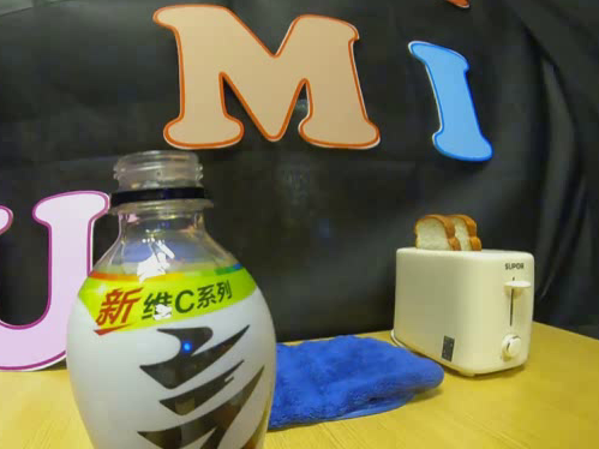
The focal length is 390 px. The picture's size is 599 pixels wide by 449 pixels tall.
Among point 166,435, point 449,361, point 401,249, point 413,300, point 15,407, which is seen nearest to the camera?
point 166,435

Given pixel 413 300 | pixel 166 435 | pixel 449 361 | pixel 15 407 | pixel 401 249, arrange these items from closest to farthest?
1. pixel 166 435
2. pixel 15 407
3. pixel 449 361
4. pixel 413 300
5. pixel 401 249

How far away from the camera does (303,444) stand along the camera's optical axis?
0.255 metres

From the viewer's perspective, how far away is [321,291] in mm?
597

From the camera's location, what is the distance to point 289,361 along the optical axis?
14.85 inches

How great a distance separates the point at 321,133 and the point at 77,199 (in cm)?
38.9

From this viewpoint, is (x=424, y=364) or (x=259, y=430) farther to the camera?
(x=424, y=364)

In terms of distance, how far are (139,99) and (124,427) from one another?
559 millimetres

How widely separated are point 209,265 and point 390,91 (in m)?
0.680

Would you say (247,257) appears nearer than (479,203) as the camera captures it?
Yes

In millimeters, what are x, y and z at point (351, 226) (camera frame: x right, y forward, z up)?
(84, 622, -1)

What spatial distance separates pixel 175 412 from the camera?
2.95 inches

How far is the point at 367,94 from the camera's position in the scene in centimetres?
65.9

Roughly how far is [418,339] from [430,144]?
405 mm

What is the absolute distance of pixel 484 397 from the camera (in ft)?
1.115

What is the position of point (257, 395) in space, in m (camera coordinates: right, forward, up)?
(-0.009, 0.090, -0.050)

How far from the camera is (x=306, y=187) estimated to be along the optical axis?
0.600 m

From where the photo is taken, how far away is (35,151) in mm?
463

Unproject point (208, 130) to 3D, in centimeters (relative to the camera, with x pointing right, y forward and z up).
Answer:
(-12.4, 54.5, 16.2)

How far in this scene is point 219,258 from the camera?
0.097 m

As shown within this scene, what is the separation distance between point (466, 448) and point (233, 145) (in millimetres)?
513

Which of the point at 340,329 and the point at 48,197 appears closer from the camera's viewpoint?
the point at 48,197

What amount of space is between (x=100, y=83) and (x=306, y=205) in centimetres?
38.4
